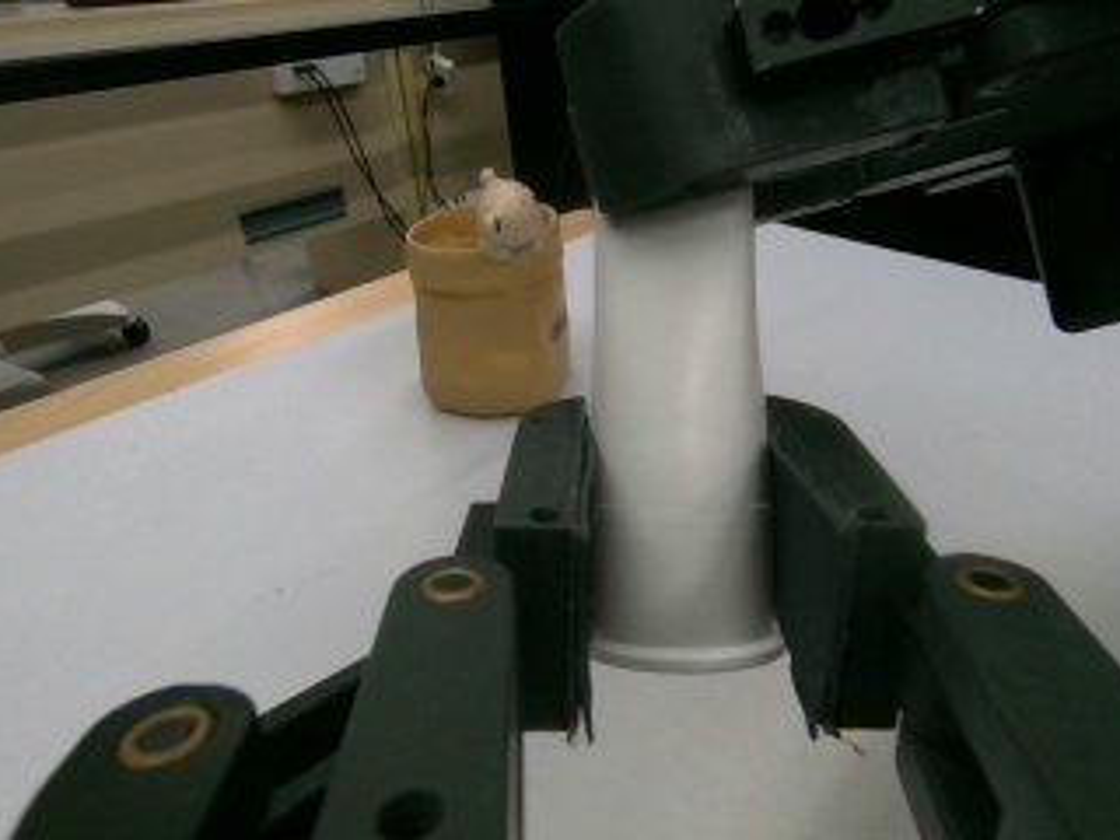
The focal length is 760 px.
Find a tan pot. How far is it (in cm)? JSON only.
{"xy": [488, 302], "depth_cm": 31.9}
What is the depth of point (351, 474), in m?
0.32
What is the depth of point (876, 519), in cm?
6.9
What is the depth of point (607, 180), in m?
0.08
